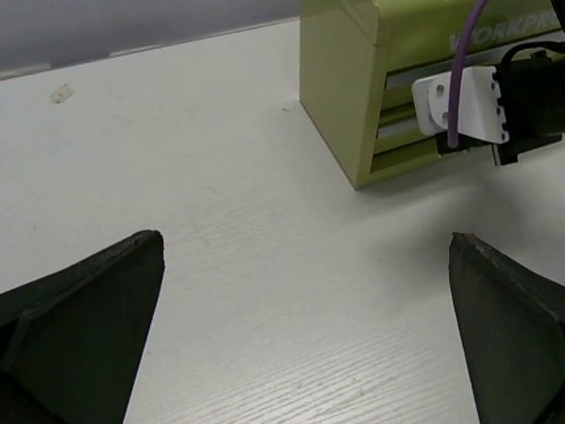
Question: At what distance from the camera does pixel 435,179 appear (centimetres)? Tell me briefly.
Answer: Close to 53.4 centimetres.

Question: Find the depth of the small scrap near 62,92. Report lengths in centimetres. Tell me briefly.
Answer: Depth: 62.3 centimetres.

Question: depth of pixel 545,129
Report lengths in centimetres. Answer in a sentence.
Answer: That's 37.8 centimetres.

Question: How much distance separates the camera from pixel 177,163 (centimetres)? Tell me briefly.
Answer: Close to 55.3 centimetres.

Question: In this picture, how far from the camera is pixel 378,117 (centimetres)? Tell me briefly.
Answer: 45.2 centimetres from the camera.

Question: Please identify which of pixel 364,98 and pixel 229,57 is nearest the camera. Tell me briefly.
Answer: pixel 364,98

